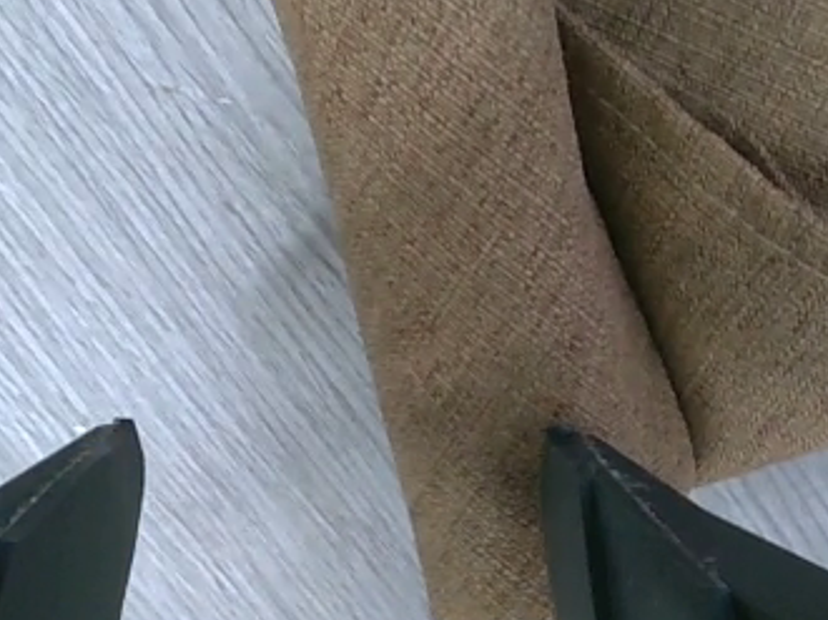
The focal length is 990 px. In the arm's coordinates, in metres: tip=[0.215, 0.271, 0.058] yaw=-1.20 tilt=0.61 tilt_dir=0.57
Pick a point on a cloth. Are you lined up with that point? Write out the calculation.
Cloth: pixel (726, 64)
Spot straight below the gripper: (378, 371)
Offset right in the picture ≈ 0.059 m
Offset up in the picture ≈ 0.058 m
Picture right, in the arm's axes = (cos(yaw), sin(yaw)) = (cos(-1.20), sin(-1.20)) = (0.362, -0.932)
Picture up, in the arm's axes = (-sin(yaw), cos(yaw)) = (0.932, 0.362)
Move = offset right * picture right + offset up * picture up = 0.059 * (0.362, -0.932) + 0.058 * (0.932, 0.362) = (0.075, -0.034) m
New position = tip + move = (0.215, 0.271) + (0.075, -0.034) = (0.290, 0.237) m
Distance to move = sqrt(0.075^2 + (-0.034)^2) = 0.082 m
Lined up (within 0.02 m)? 0.082 >= 0.02, so no
